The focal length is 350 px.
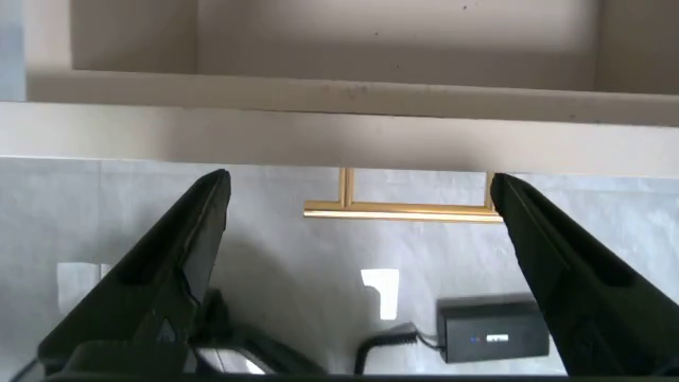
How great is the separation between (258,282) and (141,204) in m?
0.28

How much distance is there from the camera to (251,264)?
0.66m

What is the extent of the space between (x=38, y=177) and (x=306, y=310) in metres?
0.59

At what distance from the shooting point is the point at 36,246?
66.6cm

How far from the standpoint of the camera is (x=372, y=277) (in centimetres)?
66.0

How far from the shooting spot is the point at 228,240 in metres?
0.66

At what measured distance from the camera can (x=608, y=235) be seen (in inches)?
25.79

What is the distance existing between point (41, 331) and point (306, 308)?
52.5 centimetres

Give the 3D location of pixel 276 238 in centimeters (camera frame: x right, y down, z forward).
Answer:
(-11.5, 9.5, 65.9)

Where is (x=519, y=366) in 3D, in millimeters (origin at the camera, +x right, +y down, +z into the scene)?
(345, 336, 643)

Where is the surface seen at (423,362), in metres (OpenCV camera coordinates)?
(0.168, 0.336, 0.662)

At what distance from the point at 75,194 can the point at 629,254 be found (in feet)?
3.59

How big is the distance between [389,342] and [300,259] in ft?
0.77

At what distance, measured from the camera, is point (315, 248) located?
2.160ft

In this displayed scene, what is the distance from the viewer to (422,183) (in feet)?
2.19

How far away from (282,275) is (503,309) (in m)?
0.42

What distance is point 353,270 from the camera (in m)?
0.66

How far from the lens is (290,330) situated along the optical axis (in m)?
0.66
